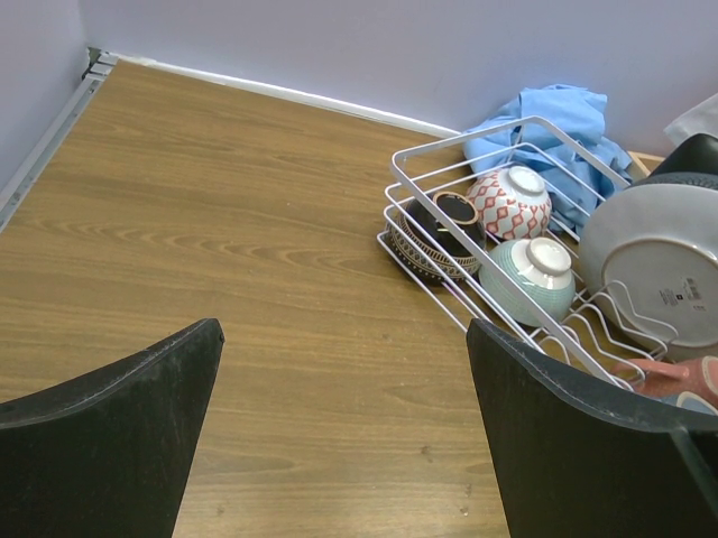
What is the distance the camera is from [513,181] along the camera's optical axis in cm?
54.2

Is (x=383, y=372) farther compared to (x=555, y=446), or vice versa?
(x=383, y=372)

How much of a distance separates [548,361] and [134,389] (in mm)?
95

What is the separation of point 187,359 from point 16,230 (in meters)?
0.386

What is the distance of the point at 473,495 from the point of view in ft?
1.183

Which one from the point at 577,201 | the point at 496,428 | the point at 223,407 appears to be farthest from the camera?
the point at 577,201

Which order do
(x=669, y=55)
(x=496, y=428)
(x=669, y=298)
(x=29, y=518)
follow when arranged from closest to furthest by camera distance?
(x=29, y=518) → (x=496, y=428) → (x=669, y=298) → (x=669, y=55)

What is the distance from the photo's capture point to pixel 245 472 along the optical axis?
32.4 centimetres

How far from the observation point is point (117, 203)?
1.466ft

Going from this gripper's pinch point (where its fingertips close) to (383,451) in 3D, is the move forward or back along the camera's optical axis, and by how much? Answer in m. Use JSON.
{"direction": "forward", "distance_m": 0.214}

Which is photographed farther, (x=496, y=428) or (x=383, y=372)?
(x=383, y=372)

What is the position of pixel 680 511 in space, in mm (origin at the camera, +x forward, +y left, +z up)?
(55, -41, -30)

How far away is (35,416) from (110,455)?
20mm

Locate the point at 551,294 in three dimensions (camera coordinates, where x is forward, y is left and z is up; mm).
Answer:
(455, -197, -21)

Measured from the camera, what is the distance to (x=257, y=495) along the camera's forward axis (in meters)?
0.316

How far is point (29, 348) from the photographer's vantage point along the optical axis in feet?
1.100

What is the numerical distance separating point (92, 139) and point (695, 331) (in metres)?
0.670

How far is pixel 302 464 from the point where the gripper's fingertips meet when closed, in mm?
233

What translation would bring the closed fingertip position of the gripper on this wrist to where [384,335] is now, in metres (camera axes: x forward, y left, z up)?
(0.289, -0.029, -0.042)

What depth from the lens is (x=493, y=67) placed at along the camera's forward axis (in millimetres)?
676

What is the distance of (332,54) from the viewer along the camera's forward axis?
64.8 centimetres

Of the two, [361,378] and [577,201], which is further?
[577,201]

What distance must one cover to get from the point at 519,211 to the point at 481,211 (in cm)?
4.6

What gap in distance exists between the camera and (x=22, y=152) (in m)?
0.478

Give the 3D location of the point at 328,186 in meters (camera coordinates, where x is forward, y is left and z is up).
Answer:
(0.558, 0.043, 0.112)

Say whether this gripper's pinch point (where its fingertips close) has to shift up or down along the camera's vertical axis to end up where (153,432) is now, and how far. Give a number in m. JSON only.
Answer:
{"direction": "down", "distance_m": 0.019}

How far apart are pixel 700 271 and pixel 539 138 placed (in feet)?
1.060
